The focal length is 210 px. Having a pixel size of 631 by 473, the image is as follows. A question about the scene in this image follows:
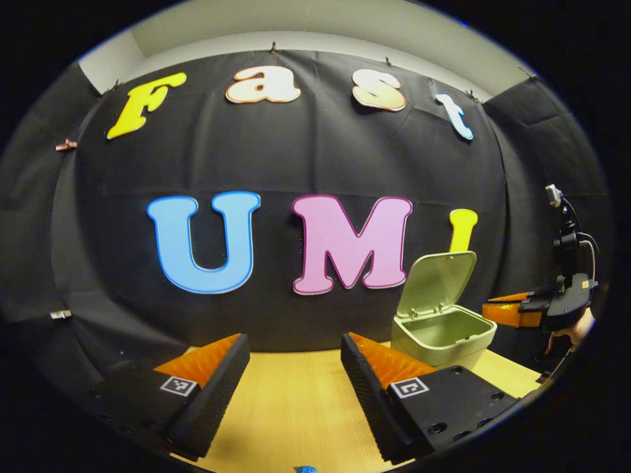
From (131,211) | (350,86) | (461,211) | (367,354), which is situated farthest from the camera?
(461,211)

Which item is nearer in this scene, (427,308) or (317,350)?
(427,308)

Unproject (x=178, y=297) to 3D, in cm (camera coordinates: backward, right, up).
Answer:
(-50.2, -40.1, -20.5)

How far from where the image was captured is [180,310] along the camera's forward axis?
1.693 feet

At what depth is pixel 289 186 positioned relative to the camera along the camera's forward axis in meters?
0.516

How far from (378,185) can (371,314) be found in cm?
44.5

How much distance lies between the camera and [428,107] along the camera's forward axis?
1.814 ft

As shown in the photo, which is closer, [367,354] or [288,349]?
[367,354]

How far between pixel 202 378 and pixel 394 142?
0.699 metres

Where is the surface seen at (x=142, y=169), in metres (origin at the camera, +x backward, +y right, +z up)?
(-0.430, -0.497, 0.231)

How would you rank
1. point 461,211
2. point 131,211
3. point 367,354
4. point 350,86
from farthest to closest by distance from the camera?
point 461,211
point 350,86
point 131,211
point 367,354

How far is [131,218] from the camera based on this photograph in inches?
17.26

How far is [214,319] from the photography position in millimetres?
547

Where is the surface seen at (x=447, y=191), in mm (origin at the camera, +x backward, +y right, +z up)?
(-591, 445, 172)

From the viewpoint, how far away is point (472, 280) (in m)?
0.653

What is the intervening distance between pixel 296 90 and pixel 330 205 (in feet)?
1.378

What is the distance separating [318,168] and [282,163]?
0.093 m

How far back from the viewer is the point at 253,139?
486 millimetres

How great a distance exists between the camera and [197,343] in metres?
0.578

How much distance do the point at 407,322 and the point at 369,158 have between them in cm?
49.3

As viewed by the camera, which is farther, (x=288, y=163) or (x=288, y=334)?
(x=288, y=334)

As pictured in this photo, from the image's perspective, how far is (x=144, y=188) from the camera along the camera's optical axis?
1.434 ft

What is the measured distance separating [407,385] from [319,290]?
0.520 metres
